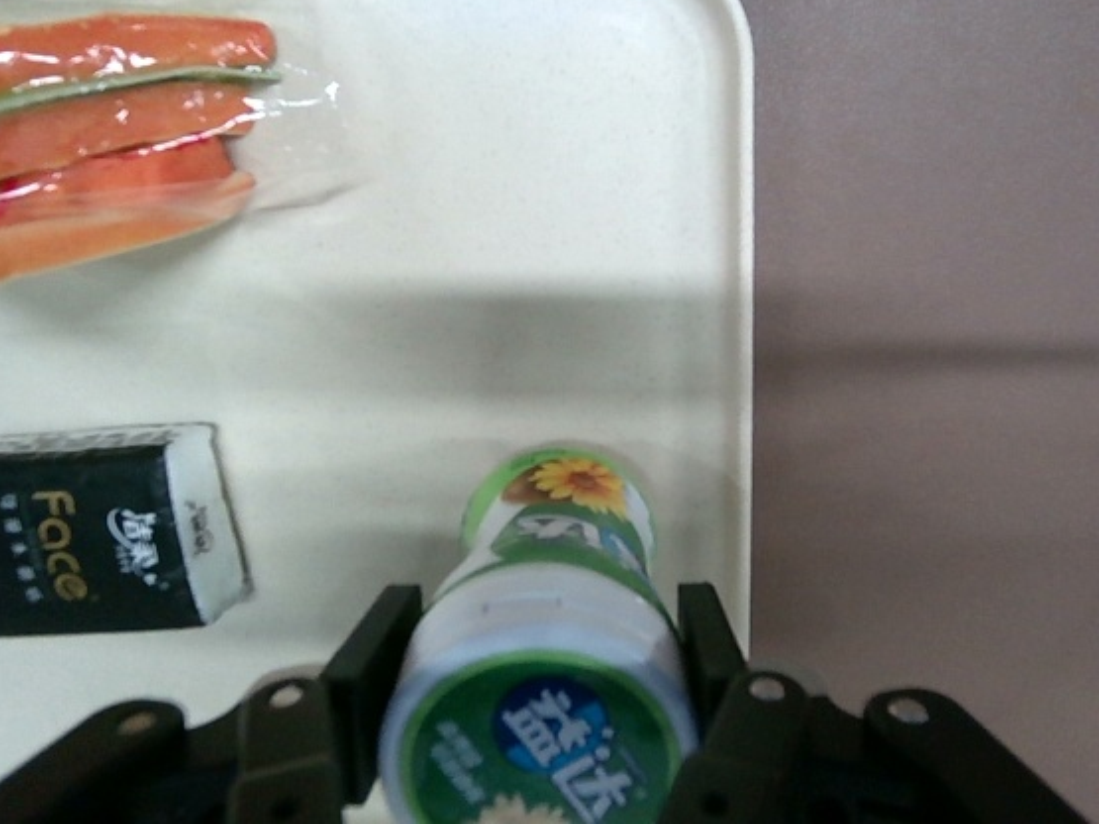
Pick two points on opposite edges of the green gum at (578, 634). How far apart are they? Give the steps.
Actual size: about 4.4 cm
Edge pixels: (414, 634), (674, 634)
Size in pixels = 674 - 414 = 260 px
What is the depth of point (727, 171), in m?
0.196
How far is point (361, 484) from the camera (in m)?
0.224
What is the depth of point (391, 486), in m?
0.223
